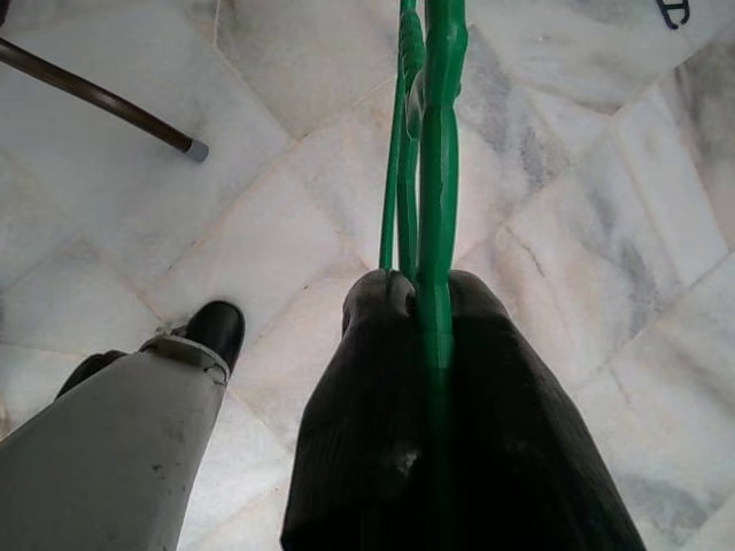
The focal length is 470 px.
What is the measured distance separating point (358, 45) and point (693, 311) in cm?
70.7

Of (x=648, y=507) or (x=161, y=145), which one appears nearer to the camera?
(x=161, y=145)

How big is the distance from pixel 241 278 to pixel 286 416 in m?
0.196

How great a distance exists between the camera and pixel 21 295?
0.560m

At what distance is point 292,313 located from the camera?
0.629 metres

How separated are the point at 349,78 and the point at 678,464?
0.834 m

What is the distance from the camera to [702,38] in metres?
0.810

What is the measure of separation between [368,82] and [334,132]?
3.50 inches

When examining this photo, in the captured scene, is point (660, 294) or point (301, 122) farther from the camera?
point (660, 294)

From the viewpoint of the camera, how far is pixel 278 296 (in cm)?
62.5

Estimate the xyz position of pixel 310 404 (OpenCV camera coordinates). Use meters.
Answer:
(-0.008, 0.018, 0.063)

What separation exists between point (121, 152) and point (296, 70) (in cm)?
25.3

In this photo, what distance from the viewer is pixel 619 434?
75.8 centimetres

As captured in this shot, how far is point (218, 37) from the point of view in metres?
0.607

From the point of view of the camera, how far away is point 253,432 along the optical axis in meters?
0.615

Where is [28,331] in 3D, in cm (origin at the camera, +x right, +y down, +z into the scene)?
(-41.4, 7.2, 56.2)

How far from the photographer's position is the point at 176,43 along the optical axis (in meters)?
0.594

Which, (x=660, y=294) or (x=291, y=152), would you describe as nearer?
(x=291, y=152)

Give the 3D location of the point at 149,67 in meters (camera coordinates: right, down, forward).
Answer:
(-0.277, -0.262, 0.586)

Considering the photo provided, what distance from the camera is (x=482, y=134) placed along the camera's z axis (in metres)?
0.691

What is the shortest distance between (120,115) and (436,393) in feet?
1.832
